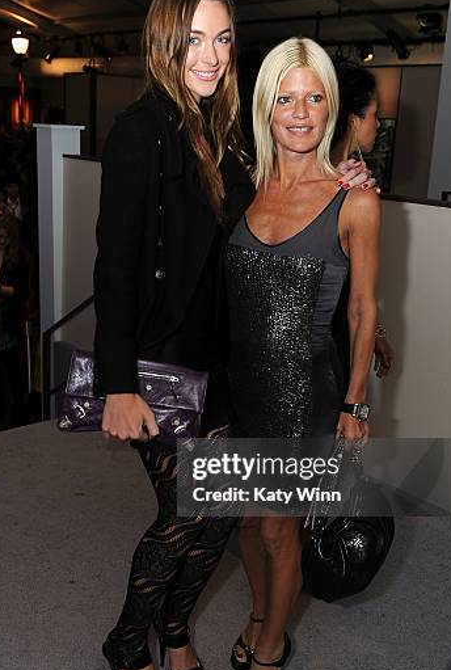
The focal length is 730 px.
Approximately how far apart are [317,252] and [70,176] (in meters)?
3.52

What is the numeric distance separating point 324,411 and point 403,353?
4.43ft

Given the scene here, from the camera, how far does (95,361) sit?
1.49 metres

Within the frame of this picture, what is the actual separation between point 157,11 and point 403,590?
5.86 feet

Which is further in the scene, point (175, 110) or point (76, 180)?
point (76, 180)

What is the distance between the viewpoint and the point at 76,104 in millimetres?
11862

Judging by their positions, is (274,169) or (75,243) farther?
(75,243)

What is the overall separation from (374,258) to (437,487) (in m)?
1.65

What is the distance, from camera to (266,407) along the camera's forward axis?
1.58m

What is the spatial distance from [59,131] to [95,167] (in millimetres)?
476

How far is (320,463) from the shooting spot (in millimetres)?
1659

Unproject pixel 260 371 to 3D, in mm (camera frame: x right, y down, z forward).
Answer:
(75, 79, 1563)

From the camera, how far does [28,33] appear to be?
590 inches

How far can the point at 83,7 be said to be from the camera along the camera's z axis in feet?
40.5

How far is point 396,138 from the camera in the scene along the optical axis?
9.40 meters

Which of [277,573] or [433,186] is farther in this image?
[433,186]

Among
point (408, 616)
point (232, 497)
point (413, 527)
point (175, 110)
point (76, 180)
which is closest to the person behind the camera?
point (175, 110)

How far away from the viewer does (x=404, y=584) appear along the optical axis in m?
2.29

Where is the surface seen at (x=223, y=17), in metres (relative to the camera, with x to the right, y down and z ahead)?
(0.00, -0.60, 1.39)

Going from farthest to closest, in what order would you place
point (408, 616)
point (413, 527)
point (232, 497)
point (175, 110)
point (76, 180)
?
point (76, 180), point (413, 527), point (408, 616), point (232, 497), point (175, 110)

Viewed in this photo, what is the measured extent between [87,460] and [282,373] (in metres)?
1.69

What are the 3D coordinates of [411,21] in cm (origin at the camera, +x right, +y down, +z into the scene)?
(254, -429, 1001)

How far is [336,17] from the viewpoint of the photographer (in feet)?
32.0
